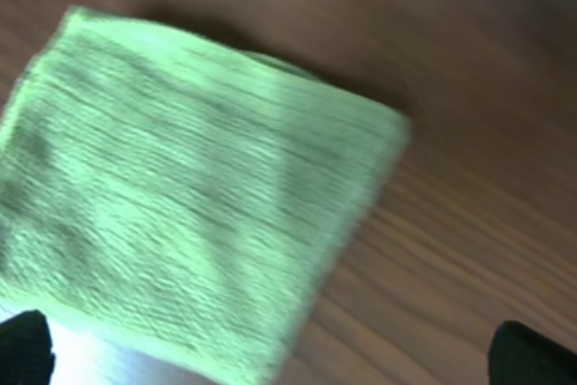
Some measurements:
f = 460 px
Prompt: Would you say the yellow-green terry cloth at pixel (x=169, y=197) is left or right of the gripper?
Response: My answer: left.

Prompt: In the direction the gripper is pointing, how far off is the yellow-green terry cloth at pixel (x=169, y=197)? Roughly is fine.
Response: 9cm from the fingertips.

